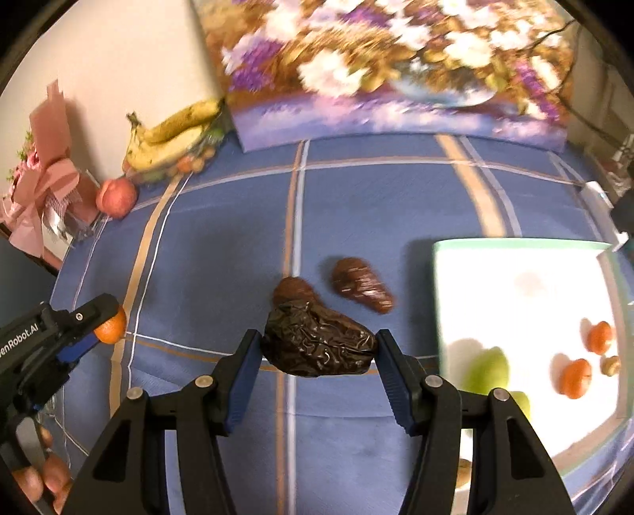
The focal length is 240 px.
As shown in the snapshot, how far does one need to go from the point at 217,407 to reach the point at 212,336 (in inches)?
6.25

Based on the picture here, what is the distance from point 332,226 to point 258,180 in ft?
0.426

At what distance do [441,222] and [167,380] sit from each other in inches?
12.68

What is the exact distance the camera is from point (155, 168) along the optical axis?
315 millimetres

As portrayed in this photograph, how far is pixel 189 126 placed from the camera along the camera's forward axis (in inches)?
11.73

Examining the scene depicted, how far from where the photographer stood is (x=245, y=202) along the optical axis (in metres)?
0.281

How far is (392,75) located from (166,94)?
0.383m

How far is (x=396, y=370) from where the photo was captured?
8.4 cm

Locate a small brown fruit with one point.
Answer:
(610, 365)

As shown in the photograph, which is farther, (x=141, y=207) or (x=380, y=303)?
(x=141, y=207)

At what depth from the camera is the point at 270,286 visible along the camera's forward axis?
0.224 m

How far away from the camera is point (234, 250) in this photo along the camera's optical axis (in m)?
0.251

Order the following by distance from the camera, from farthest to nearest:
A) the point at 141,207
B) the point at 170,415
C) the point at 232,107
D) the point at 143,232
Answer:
the point at 141,207, the point at 143,232, the point at 232,107, the point at 170,415

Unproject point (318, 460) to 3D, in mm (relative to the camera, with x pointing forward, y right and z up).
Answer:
(150, 2, -148)

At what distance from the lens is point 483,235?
0.199 metres

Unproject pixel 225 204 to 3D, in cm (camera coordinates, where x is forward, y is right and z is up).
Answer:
(28.7, -11.6, 8.7)

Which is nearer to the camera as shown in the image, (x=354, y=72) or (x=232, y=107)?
(x=354, y=72)

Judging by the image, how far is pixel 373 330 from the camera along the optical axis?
190 mm

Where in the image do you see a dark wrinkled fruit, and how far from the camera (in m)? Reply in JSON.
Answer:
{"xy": [319, 344], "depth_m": 0.105}
